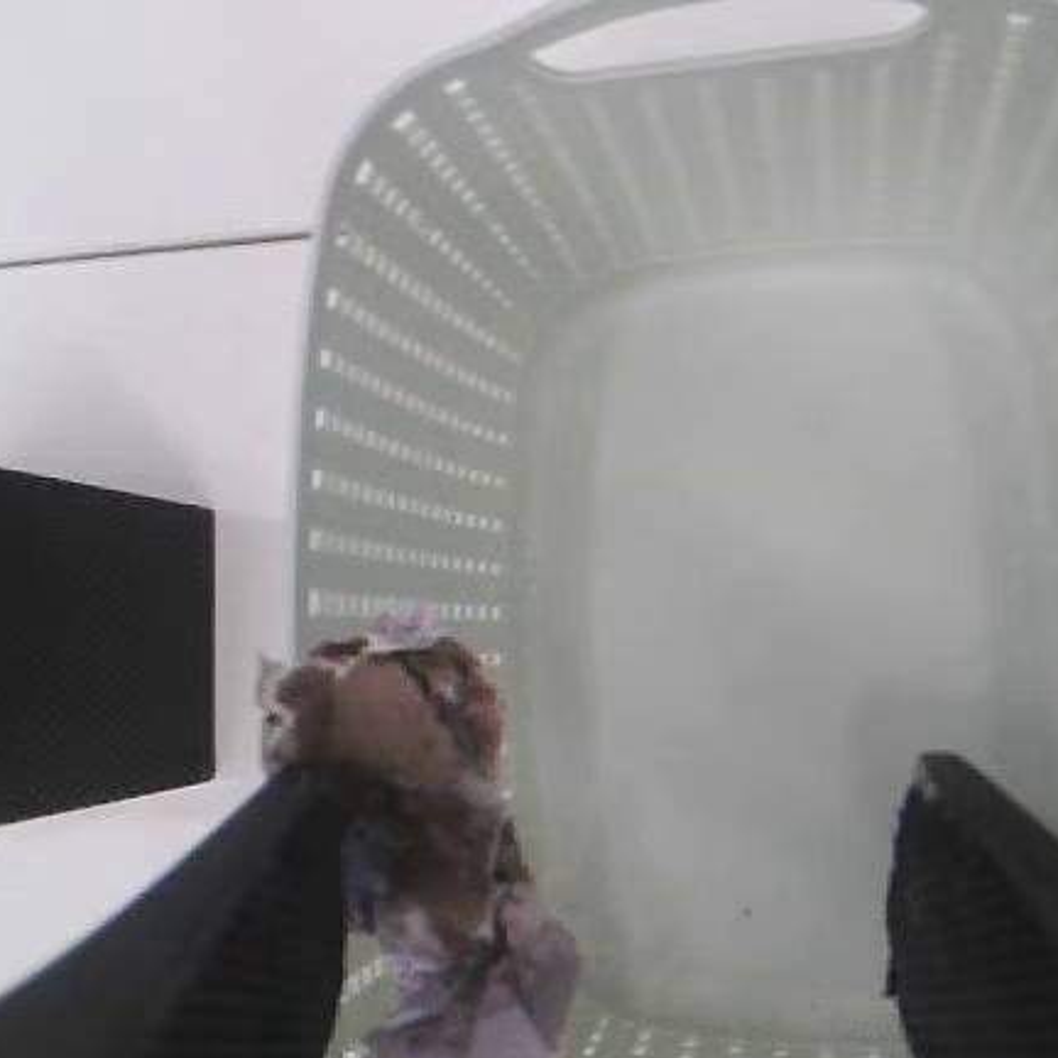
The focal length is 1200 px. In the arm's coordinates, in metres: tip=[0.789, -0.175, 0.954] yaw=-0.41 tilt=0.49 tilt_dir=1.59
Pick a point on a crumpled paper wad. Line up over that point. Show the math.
Crumpled paper wad: at (424, 846)
Spot straight below the gripper: (745, 659)
Gap right in the picture ≈ -0.017 m
Gap up in the picture ≈ -0.005 m
Picture right, in the arm's axes = (cos(yaw), sin(yaw)) = (cos(-0.41), sin(-0.41)) = (0.917, -0.399)
Picture up, in the arm's axes = (-sin(yaw), cos(yaw)) = (0.399, 0.917)
Move = gap right × picture right + gap up × picture up = -0.017 × (0.917, -0.399) + (-0.005) × (0.399, 0.917) = (-0.018, 0.002) m
Goal = tip + move = (0.789, -0.175) + (-0.018, 0.002) = (0.771, -0.173) m
Distance to move = √((-0.018)² + 0.002²) = 0.018 m
Lined up before moving (within 0.02 m)? 0.018 < 0.02, so yes
